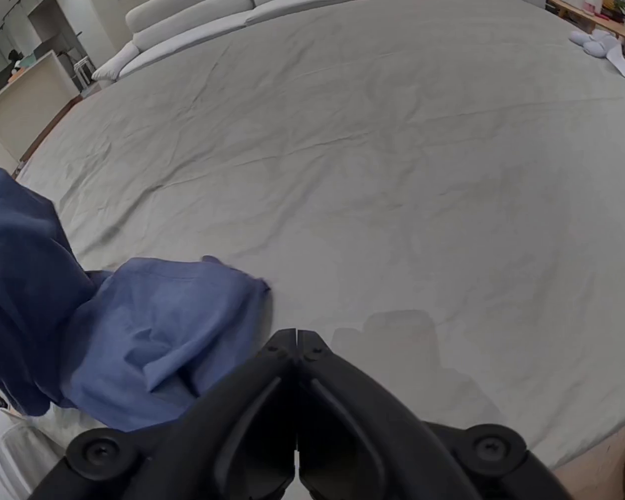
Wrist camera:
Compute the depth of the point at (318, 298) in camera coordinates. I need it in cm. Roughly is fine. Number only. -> 22
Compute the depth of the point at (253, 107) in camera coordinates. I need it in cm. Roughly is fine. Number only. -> 39
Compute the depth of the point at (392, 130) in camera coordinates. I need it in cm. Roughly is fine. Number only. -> 30
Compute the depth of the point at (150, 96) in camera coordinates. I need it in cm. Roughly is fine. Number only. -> 55
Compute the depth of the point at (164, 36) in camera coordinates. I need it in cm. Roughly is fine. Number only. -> 171
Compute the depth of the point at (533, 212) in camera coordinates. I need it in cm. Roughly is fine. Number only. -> 21
